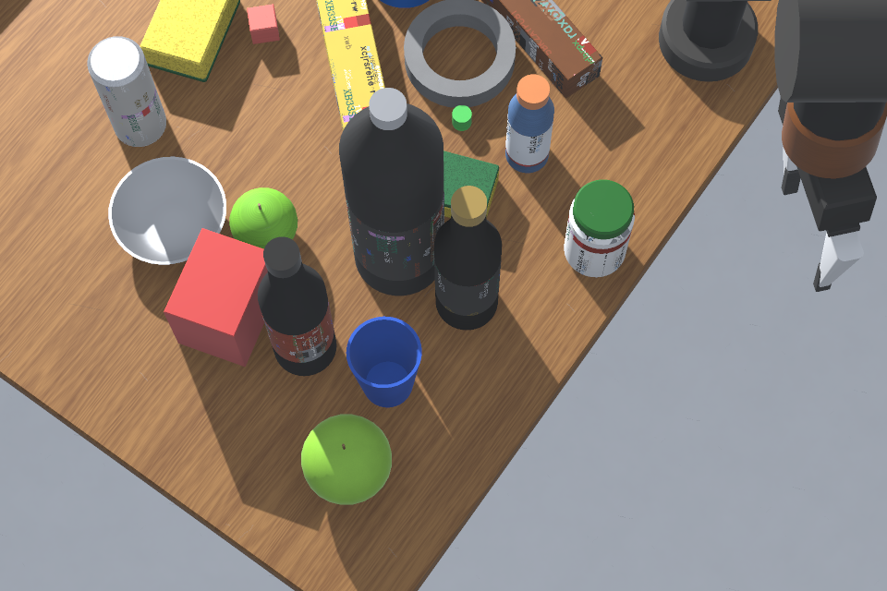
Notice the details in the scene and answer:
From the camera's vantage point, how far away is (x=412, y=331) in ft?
4.79

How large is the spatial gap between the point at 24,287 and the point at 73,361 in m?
0.09

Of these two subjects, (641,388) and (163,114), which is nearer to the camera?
(163,114)

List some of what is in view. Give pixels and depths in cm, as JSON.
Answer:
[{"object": "bottle", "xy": [467, 262], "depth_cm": 141.5}]

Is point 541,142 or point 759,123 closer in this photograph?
point 541,142

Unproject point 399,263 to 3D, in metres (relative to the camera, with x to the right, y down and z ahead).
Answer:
(-0.040, -0.029, 1.493)

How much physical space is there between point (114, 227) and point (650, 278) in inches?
47.09

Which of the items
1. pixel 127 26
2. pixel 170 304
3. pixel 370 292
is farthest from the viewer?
pixel 127 26

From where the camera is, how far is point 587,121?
5.369ft

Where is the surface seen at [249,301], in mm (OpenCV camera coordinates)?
(-176, 5, 1477)

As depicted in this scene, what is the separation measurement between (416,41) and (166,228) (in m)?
0.31

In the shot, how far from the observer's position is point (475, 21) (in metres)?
1.66

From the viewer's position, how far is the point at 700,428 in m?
2.48

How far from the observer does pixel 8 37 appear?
1674 mm

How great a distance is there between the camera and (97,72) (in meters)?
1.51

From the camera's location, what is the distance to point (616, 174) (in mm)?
1616

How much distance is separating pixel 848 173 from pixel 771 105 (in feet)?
5.46

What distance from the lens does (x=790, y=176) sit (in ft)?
3.92
